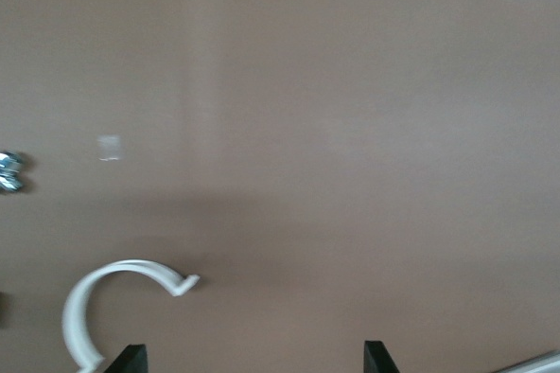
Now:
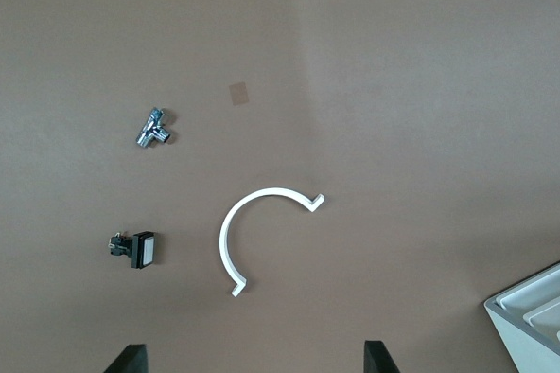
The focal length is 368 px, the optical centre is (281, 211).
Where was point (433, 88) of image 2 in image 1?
[339, 169]
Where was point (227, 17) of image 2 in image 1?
[103, 55]
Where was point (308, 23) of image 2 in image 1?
[199, 75]
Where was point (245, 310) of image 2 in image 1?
out of view
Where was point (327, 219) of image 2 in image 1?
[200, 303]
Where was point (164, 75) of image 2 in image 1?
[22, 113]
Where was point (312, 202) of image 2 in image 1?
[180, 283]
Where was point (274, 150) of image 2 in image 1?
[146, 217]
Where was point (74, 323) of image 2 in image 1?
out of view
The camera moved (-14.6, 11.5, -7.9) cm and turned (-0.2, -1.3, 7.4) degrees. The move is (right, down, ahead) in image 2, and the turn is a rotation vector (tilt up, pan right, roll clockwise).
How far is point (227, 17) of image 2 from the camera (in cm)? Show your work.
Match in image 1: (103, 55)
Lens distortion: small
Corrected for the turn = (103, 55) rotated by (0.2, 1.3, -7.4) degrees = (95, 79)
Shift in x = 95 - 227 = -132 px
Pixels from centre = 95 - 281 = -186 px
Depth = (focal length * move right - pixels from centre * move ahead) / shift = (368 * (-14.6) - (-186) * (-7.9)) / (-132) = (-5372.8 - 1469.4) / (-132) = -6842.2 / (-132) = 51.8 cm
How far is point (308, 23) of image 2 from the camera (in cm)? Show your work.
Match in image 1: (199, 75)
Lens distortion: small
Corrected for the turn = (199, 75) rotated by (0.2, 1.3, -7.4) degrees = (191, 85)
Shift in x = 191 - 308 = -117 px
Pixels from centre = 191 - 281 = -90 px
Depth = (focal length * move right - pixels from centre * move ahead) / shift = (368 * (-14.6) - (-90) * (-7.9)) / (-117) = (-5372.8 - 711) / (-117) = -6083.8 / (-117) = 52.0 cm
